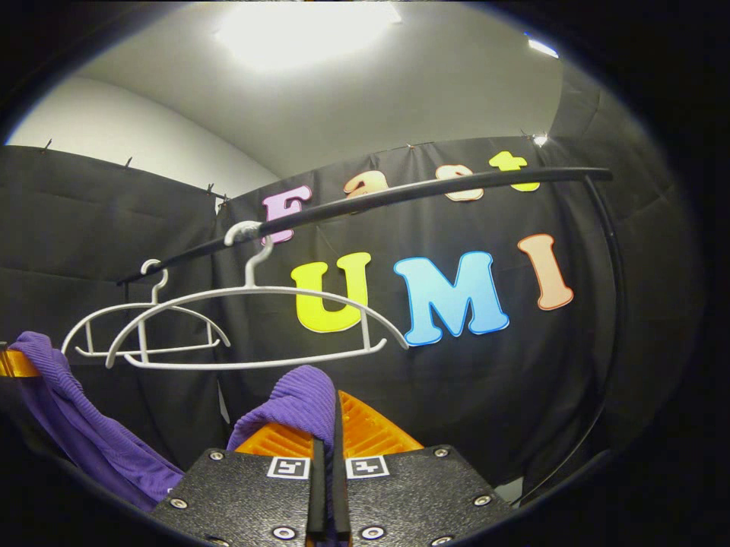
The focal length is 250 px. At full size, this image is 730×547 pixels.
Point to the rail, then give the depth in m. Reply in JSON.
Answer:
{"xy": [388, 200], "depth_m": 0.231}

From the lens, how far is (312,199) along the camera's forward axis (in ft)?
3.667

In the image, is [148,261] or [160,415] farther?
[160,415]

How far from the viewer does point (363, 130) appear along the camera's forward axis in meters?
2.227

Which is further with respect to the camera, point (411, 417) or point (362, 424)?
point (411, 417)

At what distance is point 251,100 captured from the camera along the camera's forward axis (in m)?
1.566

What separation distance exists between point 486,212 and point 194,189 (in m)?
1.573

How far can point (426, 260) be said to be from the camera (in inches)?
31.46

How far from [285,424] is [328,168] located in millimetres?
1327

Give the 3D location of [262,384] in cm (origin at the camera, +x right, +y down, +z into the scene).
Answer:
(-35.8, 46.3, 74.3)

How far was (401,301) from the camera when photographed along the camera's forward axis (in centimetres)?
78.0

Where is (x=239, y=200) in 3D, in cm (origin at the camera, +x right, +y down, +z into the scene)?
(-74.3, -51.8, 127.9)

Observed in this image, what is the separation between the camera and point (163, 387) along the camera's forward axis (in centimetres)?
59.5

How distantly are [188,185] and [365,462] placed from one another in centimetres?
163.6

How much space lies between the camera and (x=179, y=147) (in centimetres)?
152.4

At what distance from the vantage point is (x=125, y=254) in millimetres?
633

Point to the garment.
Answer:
(84, 426)

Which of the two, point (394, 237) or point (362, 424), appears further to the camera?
point (394, 237)

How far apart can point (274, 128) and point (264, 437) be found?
284.6cm
